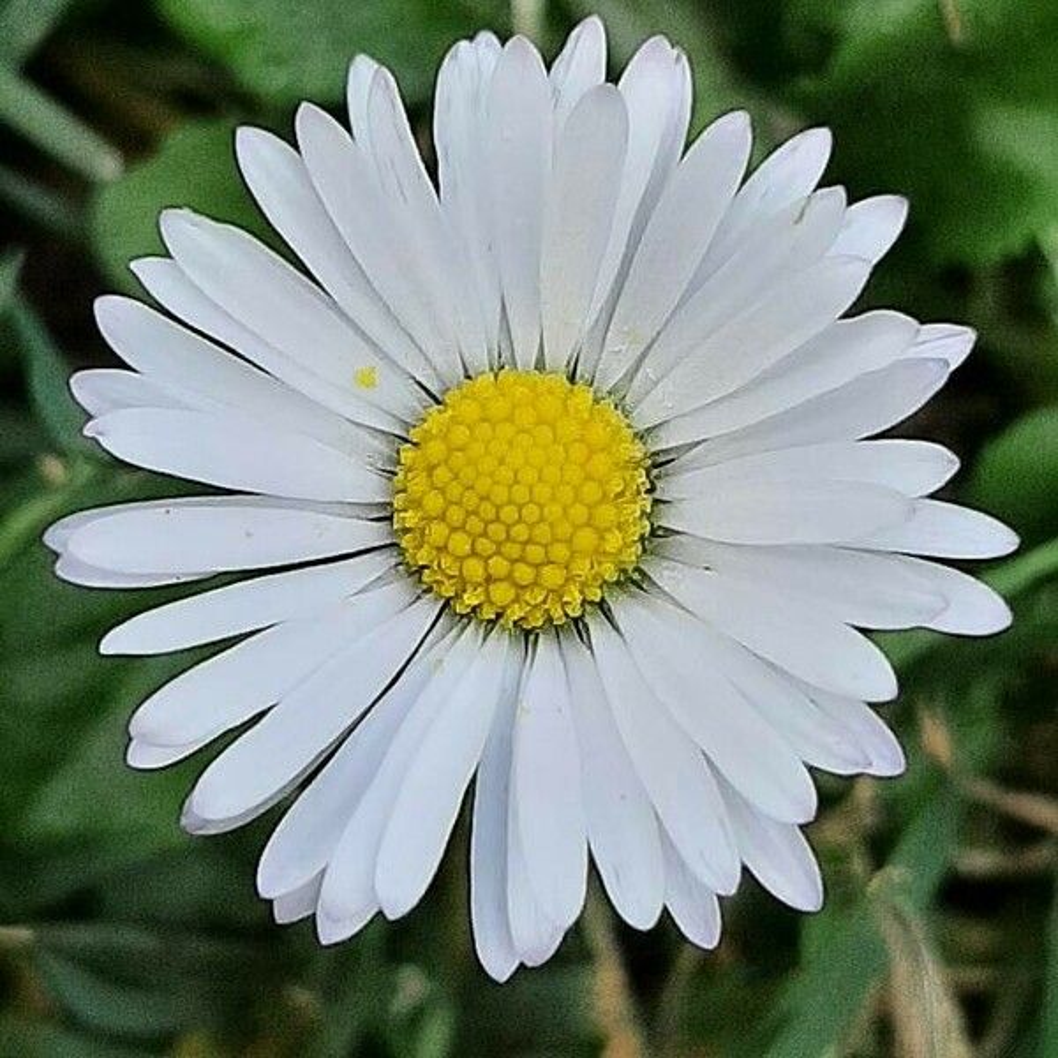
Query: How broad is the white daisy, in cm?
Result: 2.4 cm
